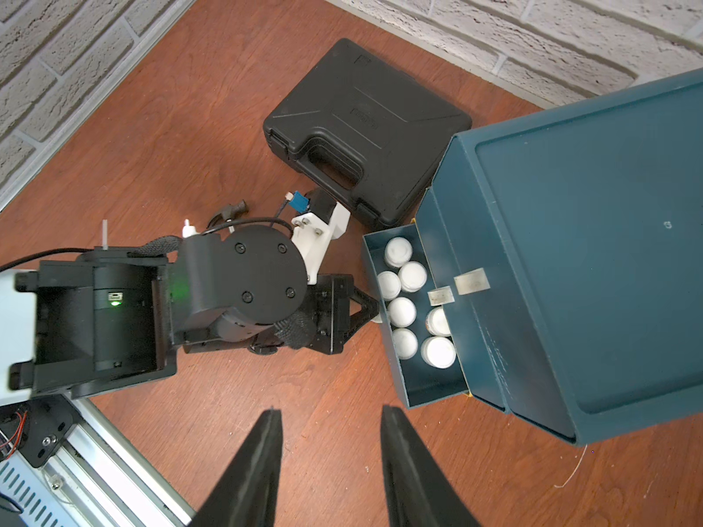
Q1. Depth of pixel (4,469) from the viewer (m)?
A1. Roughly 0.353 m.

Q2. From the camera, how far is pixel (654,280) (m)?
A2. Roughly 0.185 m.

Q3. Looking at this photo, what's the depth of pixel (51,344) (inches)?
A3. Roughly 6.3 in.

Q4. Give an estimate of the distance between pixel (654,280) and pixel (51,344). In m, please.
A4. Roughly 0.355 m.

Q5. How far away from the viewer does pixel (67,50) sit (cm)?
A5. Roughly 49.5 cm.

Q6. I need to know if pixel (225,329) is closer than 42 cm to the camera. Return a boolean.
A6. True

